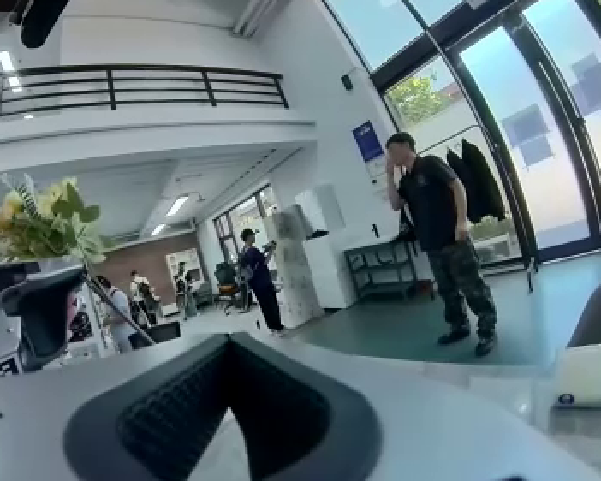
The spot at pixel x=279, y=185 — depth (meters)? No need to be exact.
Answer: 4.77 m.
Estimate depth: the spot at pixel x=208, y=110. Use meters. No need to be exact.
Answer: 2.67 m.
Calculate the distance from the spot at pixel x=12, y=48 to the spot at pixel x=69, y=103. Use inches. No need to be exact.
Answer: 114 in.
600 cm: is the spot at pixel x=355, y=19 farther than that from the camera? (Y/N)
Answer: N.
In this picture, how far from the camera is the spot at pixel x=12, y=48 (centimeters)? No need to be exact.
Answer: 189 cm.
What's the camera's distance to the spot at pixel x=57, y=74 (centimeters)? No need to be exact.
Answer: 174 cm.
